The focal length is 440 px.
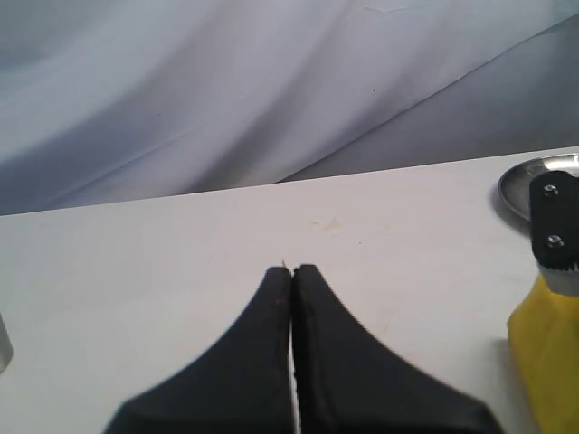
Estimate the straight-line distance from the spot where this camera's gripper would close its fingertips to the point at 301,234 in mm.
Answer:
347

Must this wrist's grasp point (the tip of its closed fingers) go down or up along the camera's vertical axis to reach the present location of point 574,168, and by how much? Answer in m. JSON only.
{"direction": "up", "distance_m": 0.064}

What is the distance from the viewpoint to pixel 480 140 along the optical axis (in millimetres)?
760

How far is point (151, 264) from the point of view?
1.488 feet

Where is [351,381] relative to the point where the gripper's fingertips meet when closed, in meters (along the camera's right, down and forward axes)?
(0.007, -0.006, -0.056)

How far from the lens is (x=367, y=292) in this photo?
0.366 meters

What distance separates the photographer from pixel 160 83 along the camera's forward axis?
0.656 meters

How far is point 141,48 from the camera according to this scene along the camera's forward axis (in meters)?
0.628

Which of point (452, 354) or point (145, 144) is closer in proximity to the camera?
point (452, 354)

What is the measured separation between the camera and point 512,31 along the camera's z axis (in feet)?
2.185

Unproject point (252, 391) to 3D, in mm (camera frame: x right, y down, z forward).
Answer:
(-5, 26, 60)

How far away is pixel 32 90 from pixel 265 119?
0.338 meters

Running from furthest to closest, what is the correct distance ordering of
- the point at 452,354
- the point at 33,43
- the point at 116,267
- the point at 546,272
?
the point at 33,43
the point at 116,267
the point at 452,354
the point at 546,272

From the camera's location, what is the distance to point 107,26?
0.613 metres

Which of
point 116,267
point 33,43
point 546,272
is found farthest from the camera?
point 33,43

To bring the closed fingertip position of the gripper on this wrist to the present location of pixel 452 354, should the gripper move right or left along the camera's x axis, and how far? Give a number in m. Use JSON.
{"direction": "right", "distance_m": 0.107}

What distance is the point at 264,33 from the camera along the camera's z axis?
0.636 meters

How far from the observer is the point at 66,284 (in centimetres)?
44.0

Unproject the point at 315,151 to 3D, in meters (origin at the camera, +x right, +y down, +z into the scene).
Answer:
(0.046, -0.077, 0.747)

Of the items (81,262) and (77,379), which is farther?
(81,262)

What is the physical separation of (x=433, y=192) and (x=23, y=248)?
472mm

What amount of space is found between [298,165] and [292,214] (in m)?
0.265

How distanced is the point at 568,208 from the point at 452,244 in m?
0.227

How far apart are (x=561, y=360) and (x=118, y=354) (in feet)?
0.964

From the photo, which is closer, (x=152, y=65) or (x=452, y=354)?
(x=452, y=354)

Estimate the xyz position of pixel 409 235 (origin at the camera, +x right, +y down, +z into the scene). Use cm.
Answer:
(11.8, 3.8, 43.4)

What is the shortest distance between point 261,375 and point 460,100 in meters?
0.738
